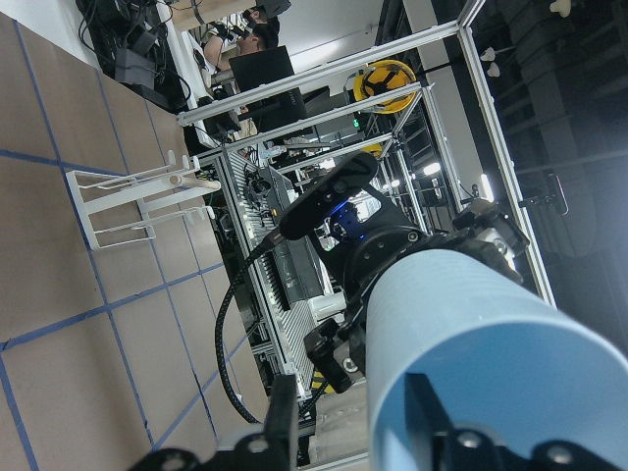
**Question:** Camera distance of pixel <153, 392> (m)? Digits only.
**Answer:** 0.783

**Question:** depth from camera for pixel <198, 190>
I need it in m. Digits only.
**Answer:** 0.892

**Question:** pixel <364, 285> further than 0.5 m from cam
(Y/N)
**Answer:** N

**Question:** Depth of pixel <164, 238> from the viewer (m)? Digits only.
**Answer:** 1.031

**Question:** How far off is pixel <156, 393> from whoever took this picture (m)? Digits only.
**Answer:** 0.790

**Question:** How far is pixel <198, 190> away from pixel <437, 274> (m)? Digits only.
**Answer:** 0.779

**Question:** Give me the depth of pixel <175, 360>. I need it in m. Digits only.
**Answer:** 0.900

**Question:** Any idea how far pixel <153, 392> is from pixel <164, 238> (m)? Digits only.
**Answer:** 0.366

